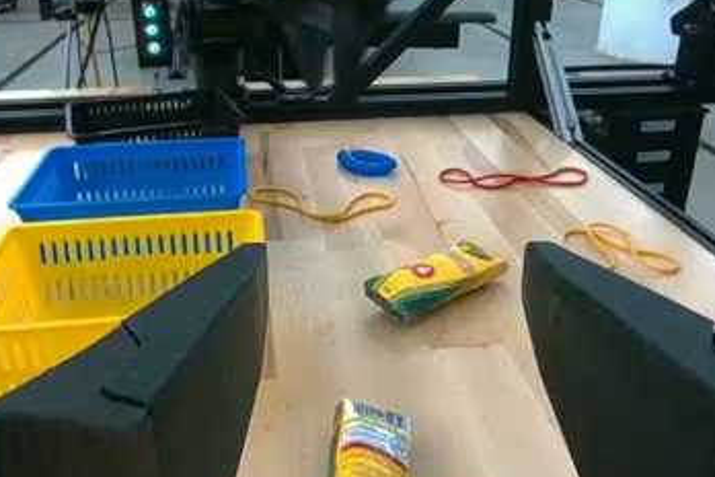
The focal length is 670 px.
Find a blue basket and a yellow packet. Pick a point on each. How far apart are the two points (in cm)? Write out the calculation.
Blue basket: pixel (95, 181), depth ≈ 53.2 cm
Yellow packet: pixel (372, 430), depth ≈ 28.7 cm
Gap across the image ≈ 23.1 cm
Depth gap = 53.2 - 28.7 = 24.5 cm
Total distance = √(gap across the image² + depth gap²) = √(23.1² + 24.5²) = 33.7 cm
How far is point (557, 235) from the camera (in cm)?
50.4
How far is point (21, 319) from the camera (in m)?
0.369
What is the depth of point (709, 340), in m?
0.071
